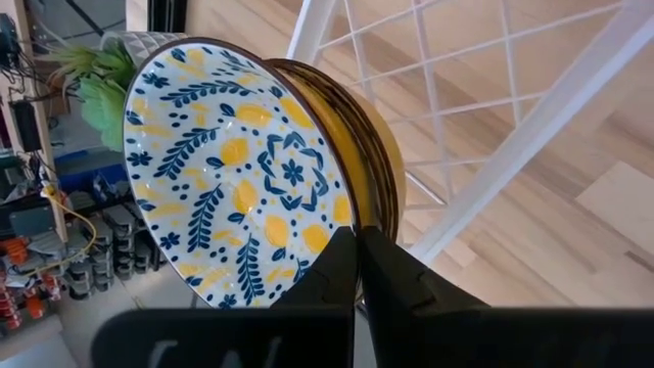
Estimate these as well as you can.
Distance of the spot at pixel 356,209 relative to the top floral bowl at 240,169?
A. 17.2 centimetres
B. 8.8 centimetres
B
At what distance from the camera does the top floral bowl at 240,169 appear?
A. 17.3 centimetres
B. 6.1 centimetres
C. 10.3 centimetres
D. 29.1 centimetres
A
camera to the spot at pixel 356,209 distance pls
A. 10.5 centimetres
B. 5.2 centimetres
A
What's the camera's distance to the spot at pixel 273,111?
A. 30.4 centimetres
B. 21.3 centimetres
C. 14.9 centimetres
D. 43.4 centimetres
C
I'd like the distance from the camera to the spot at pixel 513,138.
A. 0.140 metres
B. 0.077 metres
A
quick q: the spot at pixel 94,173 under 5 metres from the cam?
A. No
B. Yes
B
